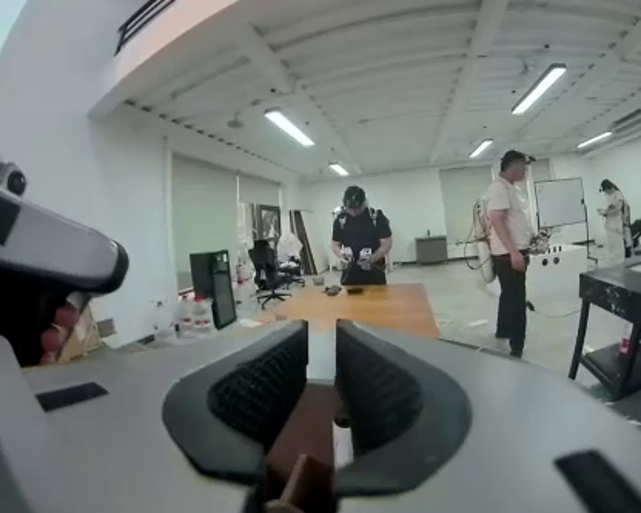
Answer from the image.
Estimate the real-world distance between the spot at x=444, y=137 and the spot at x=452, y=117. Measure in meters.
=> 0.934 meters.
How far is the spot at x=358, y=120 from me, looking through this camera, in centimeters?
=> 334.2 centimeters.
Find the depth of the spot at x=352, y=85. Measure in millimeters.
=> 2332 millimeters.
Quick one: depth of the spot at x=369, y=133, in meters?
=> 3.851 meters.
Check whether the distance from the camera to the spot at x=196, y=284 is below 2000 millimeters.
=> No.
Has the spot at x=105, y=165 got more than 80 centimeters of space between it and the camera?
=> Yes.
